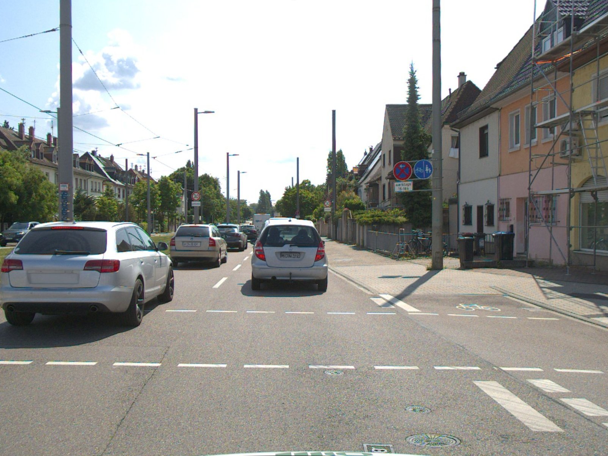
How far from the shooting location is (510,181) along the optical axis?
25024 mm

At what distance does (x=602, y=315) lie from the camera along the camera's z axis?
1091 cm

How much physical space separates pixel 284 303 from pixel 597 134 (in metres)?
10.4

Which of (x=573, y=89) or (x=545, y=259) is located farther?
(x=545, y=259)

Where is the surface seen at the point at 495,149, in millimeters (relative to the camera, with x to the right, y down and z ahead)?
(8283, -3237, 26656)

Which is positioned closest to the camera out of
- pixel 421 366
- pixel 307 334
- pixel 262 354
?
pixel 421 366

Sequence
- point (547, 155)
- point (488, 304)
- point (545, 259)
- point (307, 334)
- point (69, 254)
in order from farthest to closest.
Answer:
point (545, 259), point (547, 155), point (488, 304), point (307, 334), point (69, 254)

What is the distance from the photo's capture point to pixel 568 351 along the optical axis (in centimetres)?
787

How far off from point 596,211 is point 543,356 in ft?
35.8

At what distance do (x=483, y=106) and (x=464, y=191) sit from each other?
5.27m

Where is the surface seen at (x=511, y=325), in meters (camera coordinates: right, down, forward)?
(3.29, 1.47, 9.84)

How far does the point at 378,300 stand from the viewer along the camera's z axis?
40.9ft

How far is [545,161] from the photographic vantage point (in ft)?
71.3

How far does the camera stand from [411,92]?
3489cm

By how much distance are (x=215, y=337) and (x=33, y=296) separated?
2.35 m

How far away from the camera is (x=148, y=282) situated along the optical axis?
958 cm

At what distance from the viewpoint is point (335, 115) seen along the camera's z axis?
5425cm

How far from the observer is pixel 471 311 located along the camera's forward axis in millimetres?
11155

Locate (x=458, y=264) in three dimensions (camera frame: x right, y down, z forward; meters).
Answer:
(5.30, 1.18, 21.12)

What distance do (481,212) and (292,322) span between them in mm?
21222

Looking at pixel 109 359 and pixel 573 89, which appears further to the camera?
pixel 573 89

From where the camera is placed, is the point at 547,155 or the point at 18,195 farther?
the point at 18,195

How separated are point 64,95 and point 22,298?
991cm
